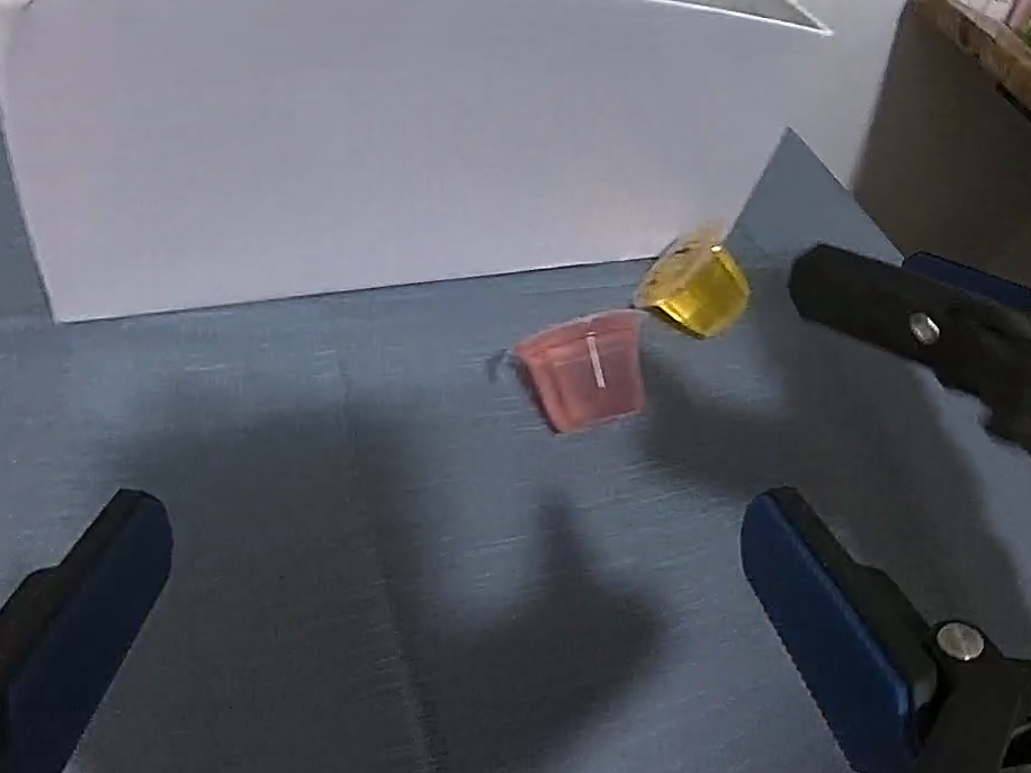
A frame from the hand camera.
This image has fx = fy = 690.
Q: If the robot was trying to centre the yellow cup seen at <698, 288>, did its aim overshoot to the left?
A: yes
Q: Say the yellow cup seen at <698, 288> is blown leftward. Does it drift toward the edge or the middle of the image?
A: the middle
